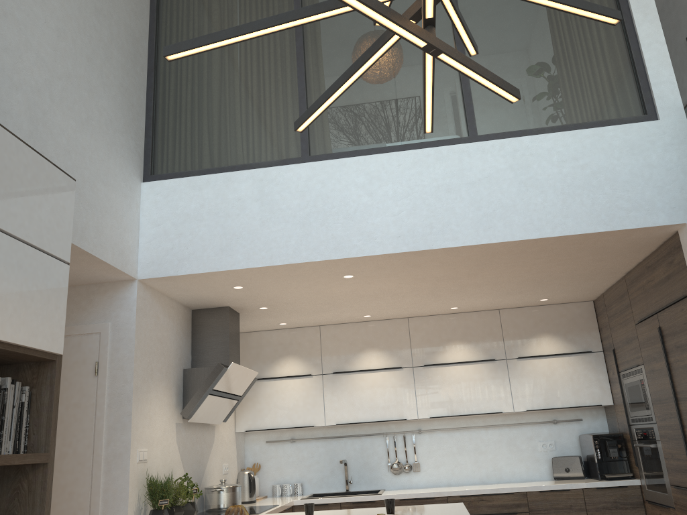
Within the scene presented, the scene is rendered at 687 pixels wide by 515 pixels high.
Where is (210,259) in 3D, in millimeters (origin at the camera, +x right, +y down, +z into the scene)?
(-868, 15, 3897)

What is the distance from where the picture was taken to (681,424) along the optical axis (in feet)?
12.8

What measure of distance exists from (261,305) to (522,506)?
2.70m

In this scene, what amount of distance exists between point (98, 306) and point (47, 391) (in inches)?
62.7

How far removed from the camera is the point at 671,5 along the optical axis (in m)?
6.28

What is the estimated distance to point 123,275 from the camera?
3.83 m

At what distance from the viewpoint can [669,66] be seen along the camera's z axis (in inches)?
152

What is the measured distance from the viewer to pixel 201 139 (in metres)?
4.23

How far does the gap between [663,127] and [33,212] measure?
3.59 metres

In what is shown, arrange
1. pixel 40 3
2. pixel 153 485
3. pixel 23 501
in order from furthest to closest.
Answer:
pixel 153 485
pixel 40 3
pixel 23 501

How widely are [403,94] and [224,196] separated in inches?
55.9

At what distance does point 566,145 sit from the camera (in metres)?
3.80

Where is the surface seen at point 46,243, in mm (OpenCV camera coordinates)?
(-1196, -55, 2398)

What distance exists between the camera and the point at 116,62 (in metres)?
3.95

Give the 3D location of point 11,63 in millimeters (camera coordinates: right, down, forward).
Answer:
(-1587, -927, 2840)

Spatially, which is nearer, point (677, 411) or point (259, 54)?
point (677, 411)

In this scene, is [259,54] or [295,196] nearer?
[295,196]

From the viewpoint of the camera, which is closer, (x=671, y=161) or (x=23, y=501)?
(x=23, y=501)

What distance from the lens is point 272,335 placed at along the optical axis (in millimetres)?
5838

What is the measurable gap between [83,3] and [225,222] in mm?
1559

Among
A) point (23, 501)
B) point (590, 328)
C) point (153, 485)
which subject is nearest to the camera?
point (23, 501)

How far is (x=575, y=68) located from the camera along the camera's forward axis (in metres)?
4.01

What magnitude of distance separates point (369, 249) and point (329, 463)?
284 cm
